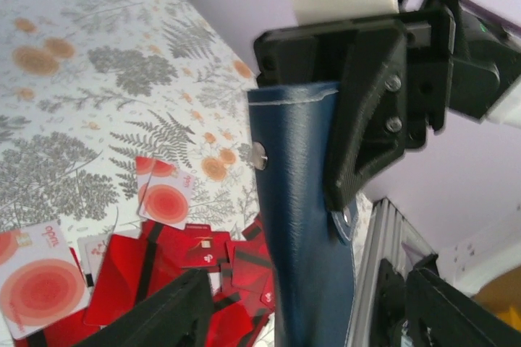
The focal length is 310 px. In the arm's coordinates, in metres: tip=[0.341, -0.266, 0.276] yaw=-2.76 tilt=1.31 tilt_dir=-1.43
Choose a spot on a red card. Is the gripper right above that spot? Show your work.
Red card: at (120, 289)
Where the gripper would land: (309, 285)
Offset right in the image: about -0.004 m
Offset up in the image: about 0.086 m
Image right, in the arm's axes = (cos(yaw), sin(yaw)) = (cos(-2.76), sin(-2.76)) = (-0.928, -0.372)
Image up, in the arm's axes = (-sin(yaw), cos(yaw)) = (0.372, -0.928)
Move = offset right * image right + offset up * image up = -0.004 * (-0.928, -0.372) + 0.086 * (0.372, -0.928) = (0.036, -0.078) m
New position = tip + move = (0.341, -0.266) + (0.036, -0.078) = (0.377, -0.344) m
Distance to move = sqrt(0.036^2 + (-0.078)^2) = 0.086 m
Lined up (within 0.02 m)? 0.086 >= 0.02, so no
